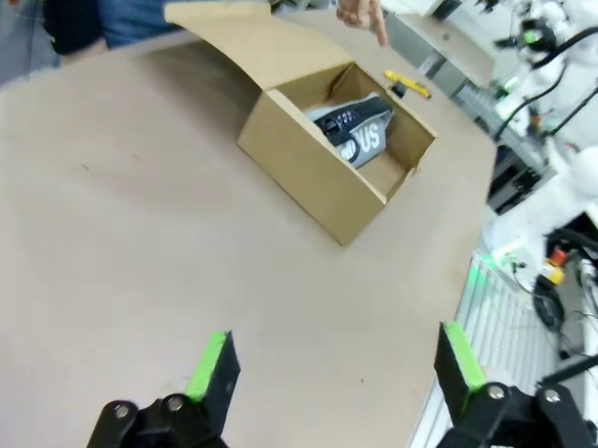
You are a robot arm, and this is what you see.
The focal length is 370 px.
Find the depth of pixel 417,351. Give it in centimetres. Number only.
40.1
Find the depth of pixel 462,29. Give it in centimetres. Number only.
231.2
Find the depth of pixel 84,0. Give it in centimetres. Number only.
44.0
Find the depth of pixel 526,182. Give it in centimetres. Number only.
171.1
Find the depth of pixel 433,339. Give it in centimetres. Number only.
42.4
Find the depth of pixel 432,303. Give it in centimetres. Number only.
45.5
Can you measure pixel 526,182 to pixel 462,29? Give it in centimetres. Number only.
137.1
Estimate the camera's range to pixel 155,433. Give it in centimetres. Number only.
8.8
